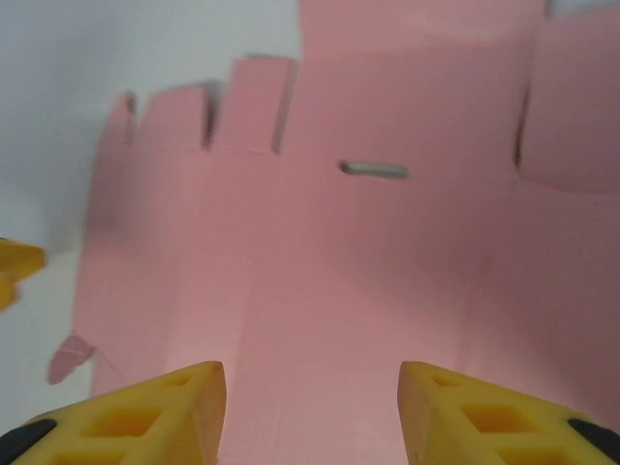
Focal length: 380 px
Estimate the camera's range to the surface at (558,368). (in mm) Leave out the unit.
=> 105
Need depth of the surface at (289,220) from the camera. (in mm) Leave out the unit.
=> 168
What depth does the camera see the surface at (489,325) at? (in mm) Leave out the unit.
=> 117
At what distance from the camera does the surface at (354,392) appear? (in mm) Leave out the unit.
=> 143
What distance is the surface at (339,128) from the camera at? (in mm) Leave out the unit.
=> 155
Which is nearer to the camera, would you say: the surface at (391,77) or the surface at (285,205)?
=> surface at (391,77)
